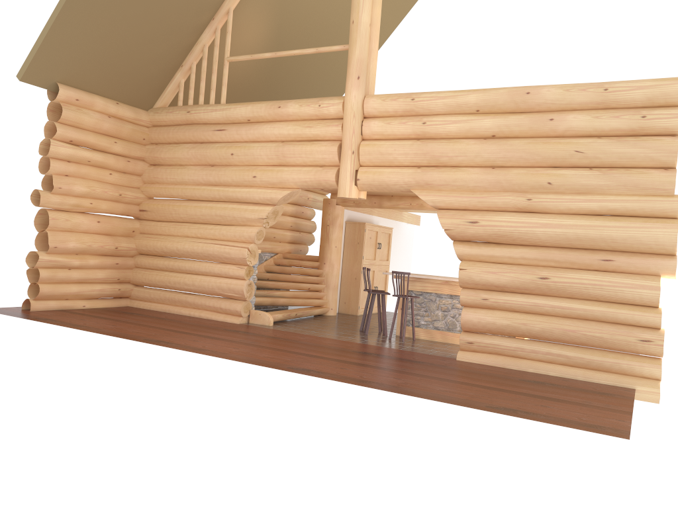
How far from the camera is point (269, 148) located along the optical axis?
11.5m

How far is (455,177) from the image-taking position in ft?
32.0

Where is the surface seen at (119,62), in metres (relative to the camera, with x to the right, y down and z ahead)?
(-4.40, -3.84, 11.78)

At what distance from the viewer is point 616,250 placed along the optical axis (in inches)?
343

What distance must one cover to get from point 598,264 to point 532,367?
184 centimetres

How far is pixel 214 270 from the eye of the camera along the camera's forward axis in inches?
476

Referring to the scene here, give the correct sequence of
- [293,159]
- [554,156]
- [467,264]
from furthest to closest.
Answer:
[293,159] > [467,264] > [554,156]

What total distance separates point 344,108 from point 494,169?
9.78ft

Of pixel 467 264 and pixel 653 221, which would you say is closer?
pixel 653 221

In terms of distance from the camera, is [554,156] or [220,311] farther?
[220,311]

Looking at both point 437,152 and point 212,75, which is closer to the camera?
point 437,152

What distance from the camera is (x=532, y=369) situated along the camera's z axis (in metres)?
9.00

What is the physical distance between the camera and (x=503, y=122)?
9.48 metres

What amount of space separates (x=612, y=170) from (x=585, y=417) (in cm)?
398

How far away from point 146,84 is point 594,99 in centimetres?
894

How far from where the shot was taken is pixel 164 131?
12952 mm

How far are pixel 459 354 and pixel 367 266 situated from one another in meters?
6.06

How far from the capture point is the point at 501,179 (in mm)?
9402

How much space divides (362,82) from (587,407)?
6.67 metres

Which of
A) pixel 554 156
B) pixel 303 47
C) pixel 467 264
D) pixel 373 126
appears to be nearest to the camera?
pixel 554 156

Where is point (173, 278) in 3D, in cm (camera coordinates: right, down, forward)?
(-354, 52, 1259)

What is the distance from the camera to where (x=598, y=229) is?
8.66 meters

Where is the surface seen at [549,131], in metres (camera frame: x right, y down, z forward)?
(3.31, -1.92, 9.21)
